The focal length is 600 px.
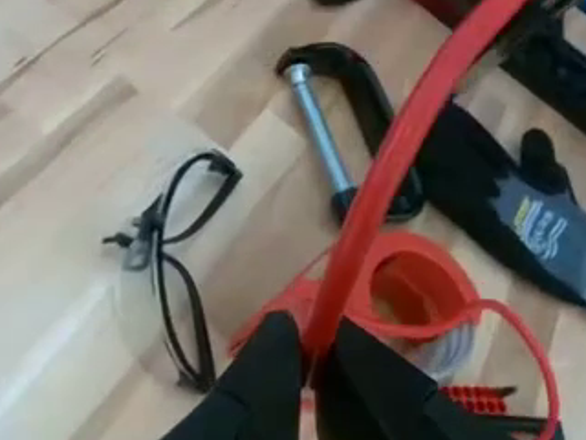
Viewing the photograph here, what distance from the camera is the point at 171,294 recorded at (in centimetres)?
32.7

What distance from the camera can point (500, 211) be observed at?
0.446m

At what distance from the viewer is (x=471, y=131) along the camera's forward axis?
0.468 metres

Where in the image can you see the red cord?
(451, 68)

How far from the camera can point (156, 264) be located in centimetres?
32.8

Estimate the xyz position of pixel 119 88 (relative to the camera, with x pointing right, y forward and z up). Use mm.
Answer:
(-112, 377, 84)

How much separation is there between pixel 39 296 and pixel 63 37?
7.01 inches

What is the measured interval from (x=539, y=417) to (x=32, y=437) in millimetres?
313

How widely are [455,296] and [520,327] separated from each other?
9.4 centimetres

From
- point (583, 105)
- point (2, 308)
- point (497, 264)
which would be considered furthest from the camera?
point (583, 105)

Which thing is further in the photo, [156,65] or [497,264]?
[497,264]

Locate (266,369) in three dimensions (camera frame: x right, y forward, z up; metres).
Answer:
(-0.004, 0.078, -0.020)

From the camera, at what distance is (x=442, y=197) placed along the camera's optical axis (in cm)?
43.8

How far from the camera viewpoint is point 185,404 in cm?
30.3

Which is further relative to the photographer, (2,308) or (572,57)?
(572,57)

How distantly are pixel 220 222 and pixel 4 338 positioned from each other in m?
0.140

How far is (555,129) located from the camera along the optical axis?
0.557m

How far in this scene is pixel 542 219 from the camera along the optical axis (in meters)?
0.466
